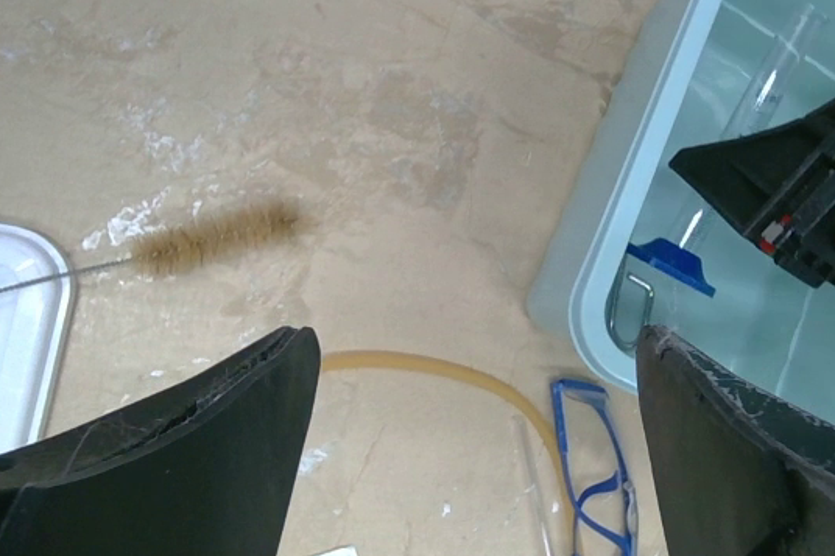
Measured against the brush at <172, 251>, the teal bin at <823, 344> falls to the right in the image.
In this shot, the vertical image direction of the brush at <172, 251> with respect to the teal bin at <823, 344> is up.
